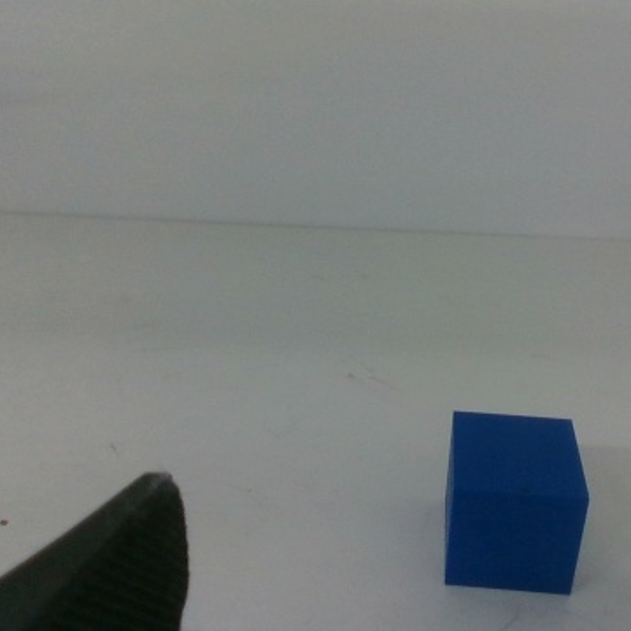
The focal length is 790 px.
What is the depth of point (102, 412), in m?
0.410
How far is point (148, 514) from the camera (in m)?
0.099
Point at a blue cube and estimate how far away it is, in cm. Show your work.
Position in the image: (514, 500)
Edge pixels: (510, 589), (523, 416)
Span in the image = sqrt((523 - 510)^2 + (589 - 416)^2) = 173 px
Real span ≈ 6.8 cm
Distance from the camera = focal length * real span / span in the image = 790 * 6.8 / 173 = 31.1 cm
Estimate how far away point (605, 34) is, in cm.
57.9
